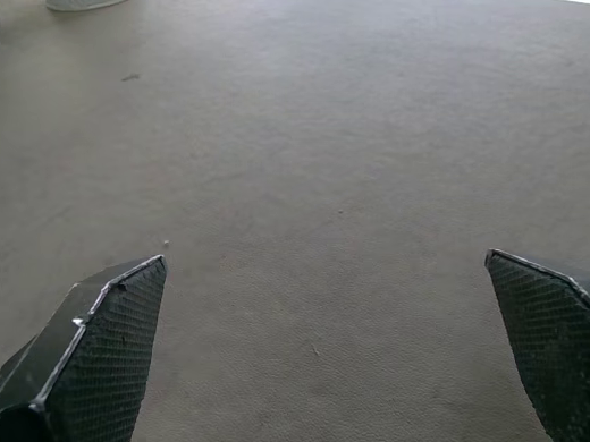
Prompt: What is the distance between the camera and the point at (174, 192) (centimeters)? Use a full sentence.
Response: From the lens, the point at (174, 192) is about 16.3 cm away.

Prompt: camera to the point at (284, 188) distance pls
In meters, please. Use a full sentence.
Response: The distance between the lens and the point at (284, 188) is 0.160 m.

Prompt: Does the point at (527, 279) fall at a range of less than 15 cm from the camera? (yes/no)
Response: Yes

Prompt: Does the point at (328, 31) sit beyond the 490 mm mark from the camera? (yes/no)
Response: No

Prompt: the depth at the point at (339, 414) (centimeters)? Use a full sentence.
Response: The camera sees the point at (339, 414) at a depth of 10.4 cm.

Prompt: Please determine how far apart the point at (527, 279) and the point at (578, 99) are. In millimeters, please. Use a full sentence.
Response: The actual distance between the point at (527, 279) and the point at (578, 99) is close to 134 mm.

